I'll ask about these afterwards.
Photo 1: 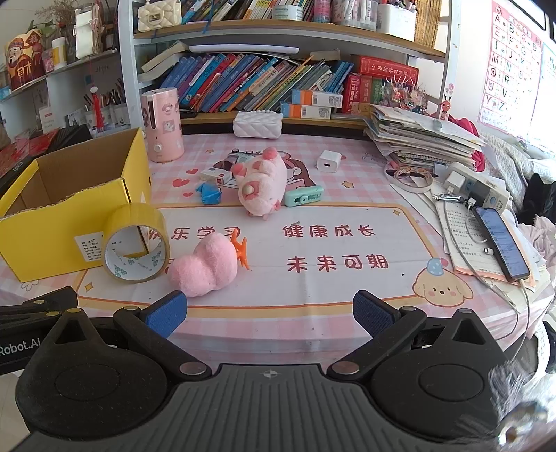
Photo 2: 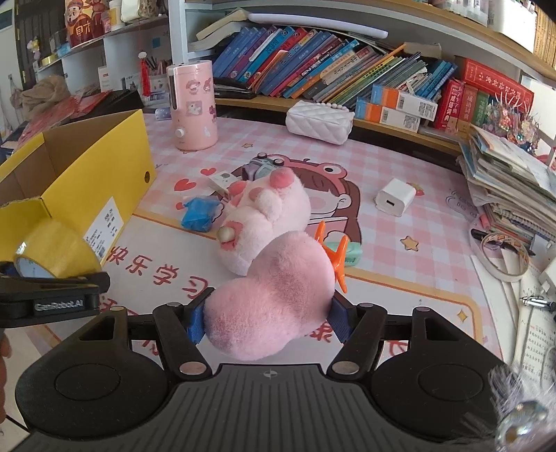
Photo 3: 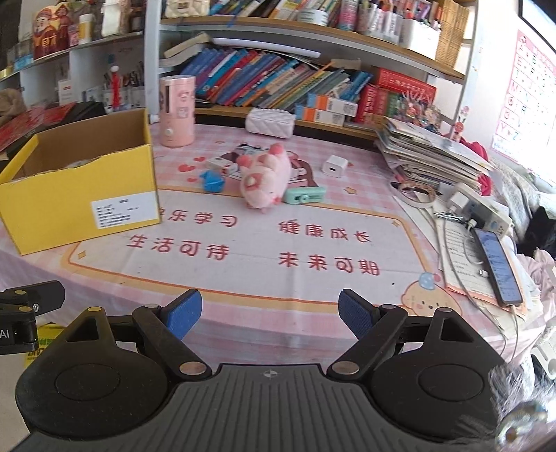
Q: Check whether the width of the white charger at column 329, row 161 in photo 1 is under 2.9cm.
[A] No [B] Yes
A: A
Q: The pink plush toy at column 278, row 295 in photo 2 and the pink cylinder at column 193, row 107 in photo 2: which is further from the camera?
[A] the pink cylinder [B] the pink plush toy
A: A
